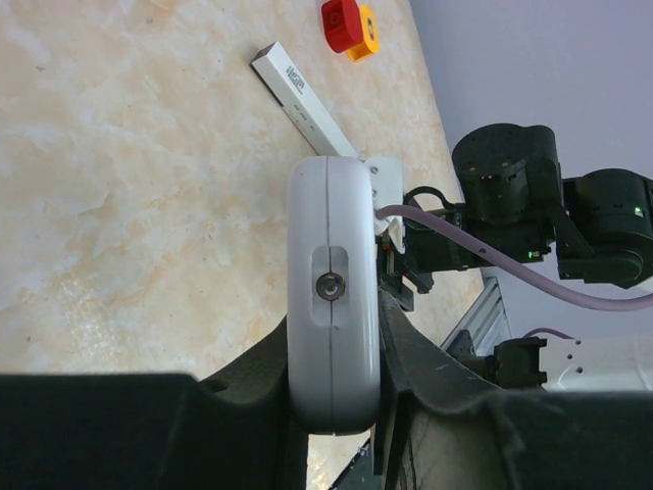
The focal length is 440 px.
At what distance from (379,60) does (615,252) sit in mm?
450

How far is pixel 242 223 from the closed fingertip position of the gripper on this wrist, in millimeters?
257

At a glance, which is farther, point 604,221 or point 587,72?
point 587,72

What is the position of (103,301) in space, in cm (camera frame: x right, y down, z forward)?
(-14.3, 3.6, 28.8)

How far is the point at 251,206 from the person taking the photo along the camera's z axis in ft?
1.312

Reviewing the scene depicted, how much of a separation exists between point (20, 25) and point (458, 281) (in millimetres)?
653

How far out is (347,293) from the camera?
0.090 metres

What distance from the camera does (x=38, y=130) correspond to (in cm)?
27.4

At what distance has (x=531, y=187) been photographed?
0.307m

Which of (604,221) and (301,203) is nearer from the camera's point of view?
(301,203)

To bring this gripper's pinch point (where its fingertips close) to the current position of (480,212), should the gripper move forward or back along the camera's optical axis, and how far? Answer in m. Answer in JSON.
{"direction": "forward", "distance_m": 0.180}

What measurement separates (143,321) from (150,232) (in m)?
0.063

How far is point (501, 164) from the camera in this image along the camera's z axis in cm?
29.8

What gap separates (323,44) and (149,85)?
0.864 ft

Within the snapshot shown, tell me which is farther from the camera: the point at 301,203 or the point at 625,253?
the point at 625,253

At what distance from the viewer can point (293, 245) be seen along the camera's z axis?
0.092 metres

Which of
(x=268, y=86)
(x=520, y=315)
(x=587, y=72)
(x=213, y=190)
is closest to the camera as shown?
(x=213, y=190)

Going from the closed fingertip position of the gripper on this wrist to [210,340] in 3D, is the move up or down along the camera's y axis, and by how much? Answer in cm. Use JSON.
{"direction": "down", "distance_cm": 5.5}

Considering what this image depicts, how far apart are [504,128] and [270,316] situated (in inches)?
9.78

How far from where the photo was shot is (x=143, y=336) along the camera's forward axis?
12.00 inches

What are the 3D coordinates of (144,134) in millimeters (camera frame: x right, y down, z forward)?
(-133, -81, 329)

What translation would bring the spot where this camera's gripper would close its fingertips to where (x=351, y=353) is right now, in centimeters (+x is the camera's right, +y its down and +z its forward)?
(-0.2, 0.2, -6.1)

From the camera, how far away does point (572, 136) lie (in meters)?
0.730

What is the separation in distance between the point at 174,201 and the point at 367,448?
33.0 cm

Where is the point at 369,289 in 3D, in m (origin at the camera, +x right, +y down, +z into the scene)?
(0.009, 0.009, 0.091)

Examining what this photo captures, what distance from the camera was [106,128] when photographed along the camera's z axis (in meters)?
0.308

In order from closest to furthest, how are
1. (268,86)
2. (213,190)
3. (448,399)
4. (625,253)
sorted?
(448,399), (625,253), (213,190), (268,86)
